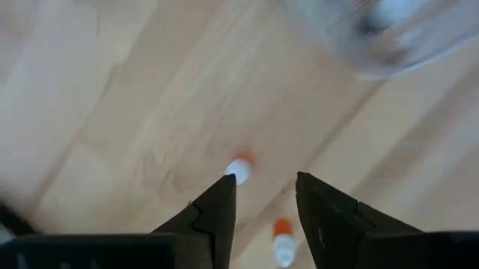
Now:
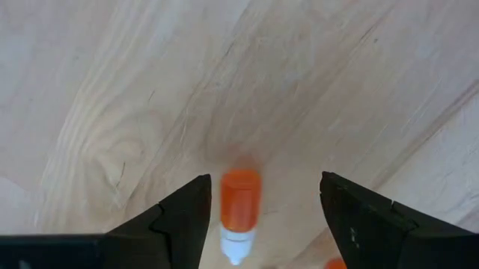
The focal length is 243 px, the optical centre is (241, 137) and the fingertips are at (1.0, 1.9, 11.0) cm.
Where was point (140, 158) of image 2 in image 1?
[174, 152]
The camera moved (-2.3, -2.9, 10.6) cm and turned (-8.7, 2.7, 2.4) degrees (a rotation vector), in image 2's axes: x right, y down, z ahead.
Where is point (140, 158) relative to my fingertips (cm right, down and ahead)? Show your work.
Same point in image 1: (174, 152)
Lens distortion: small
Without the rotation = (174, 152) rotated by (8.7, -2.7, -2.4) degrees = (161, 118)
Disparity in y = 118 - 158 = -40 px
Pixels from centre = 118 - 137 = -19 px
Depth = (focal length * move down - pixels from centre * move ahead) / disparity = (243 * (-2.9) - (-19) * 10.6) / (-40) = (-704.7 - (-201.4)) / (-40) = -503.3 / (-40) = 12.6 cm
Right of the camera = (x - centre x) * depth / focal length = (140 - 241) * 12.6 / 243 = -5.2 cm
Down from the camera = (y - centre y) * depth / focal length = (158 - 137) * 12.6 / 243 = 1.1 cm
From the fingertips = (right, down, depth) - fingertips = (-5.2, 1.1, 12.6) - (1.0, 1.9, 11.0) = (-6.2, -0.8, 1.6) cm
Between the fingers? no
